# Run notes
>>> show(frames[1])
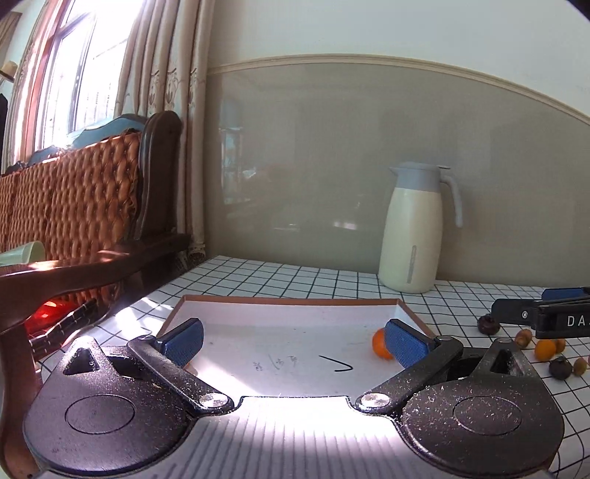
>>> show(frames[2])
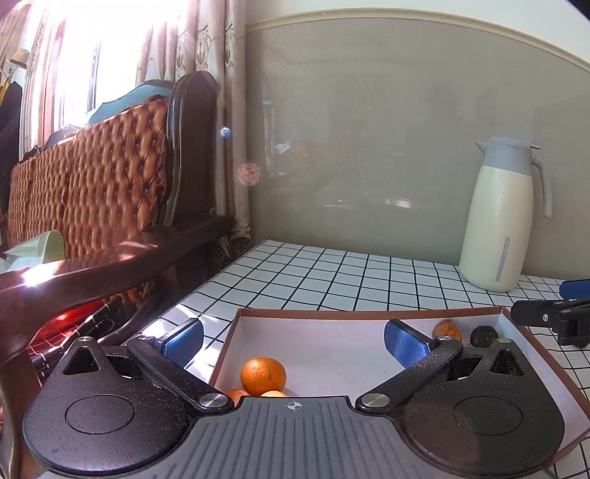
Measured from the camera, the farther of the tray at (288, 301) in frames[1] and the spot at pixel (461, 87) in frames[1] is the spot at pixel (461, 87) in frames[1].
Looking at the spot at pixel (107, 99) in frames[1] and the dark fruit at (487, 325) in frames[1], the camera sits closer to the dark fruit at (487, 325) in frames[1].
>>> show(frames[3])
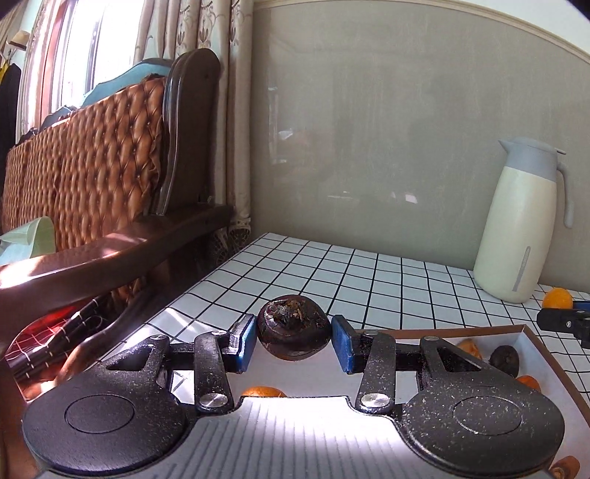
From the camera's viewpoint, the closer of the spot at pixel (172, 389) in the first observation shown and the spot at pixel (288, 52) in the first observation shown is the spot at pixel (172, 389) in the first observation shown.
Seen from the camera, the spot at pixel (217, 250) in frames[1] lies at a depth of 78 centimetres.
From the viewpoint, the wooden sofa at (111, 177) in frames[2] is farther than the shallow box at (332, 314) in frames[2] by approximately 25 centimetres.
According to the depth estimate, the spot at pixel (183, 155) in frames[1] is 68 centimetres from the camera.
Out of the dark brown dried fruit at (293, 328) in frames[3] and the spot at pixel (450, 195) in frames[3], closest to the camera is the dark brown dried fruit at (293, 328) in frames[3].
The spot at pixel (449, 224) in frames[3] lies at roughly 48 centimetres from the camera.
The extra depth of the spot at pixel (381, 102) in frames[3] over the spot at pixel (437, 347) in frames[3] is 37 centimetres.
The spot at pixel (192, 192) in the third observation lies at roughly 50 centimetres from the camera.
